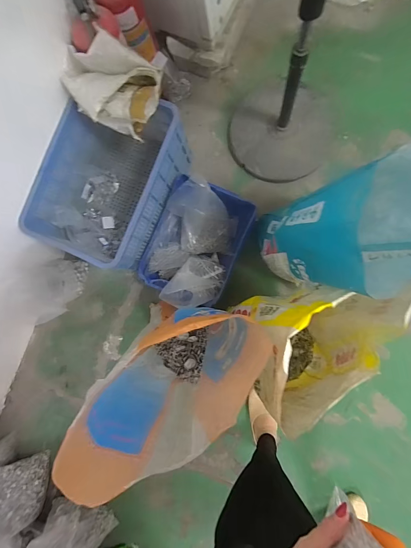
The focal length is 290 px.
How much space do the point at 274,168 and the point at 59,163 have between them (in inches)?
29.03

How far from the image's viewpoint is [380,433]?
3.352 feet

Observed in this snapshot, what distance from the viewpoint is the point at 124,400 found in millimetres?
664

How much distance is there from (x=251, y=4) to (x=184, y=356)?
1279 mm

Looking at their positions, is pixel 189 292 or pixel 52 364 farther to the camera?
pixel 52 364

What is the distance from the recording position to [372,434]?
1.02 meters

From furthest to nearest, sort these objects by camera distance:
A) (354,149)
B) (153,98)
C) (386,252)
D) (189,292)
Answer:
(354,149) > (189,292) > (153,98) > (386,252)

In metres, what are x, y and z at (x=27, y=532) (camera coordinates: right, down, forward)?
(-0.640, 0.929, 1.043)

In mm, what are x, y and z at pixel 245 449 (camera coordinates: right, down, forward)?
(143, 633, 1051)

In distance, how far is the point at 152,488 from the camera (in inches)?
45.31

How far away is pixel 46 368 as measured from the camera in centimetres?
113.6

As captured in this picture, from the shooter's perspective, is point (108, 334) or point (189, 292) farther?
point (108, 334)

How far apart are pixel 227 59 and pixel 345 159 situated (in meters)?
0.58

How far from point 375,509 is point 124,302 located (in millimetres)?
1141

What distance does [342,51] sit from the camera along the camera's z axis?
1.10m

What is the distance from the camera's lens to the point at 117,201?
1.14 meters

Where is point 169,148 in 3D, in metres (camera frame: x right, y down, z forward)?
(-0.110, -0.382, 0.884)

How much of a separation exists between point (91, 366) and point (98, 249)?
1.531 feet

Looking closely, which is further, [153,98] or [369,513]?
[369,513]

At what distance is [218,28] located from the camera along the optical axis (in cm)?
98.0

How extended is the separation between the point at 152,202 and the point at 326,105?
0.70m

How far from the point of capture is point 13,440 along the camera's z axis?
1123 mm

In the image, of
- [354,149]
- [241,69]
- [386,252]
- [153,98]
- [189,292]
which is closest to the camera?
[386,252]
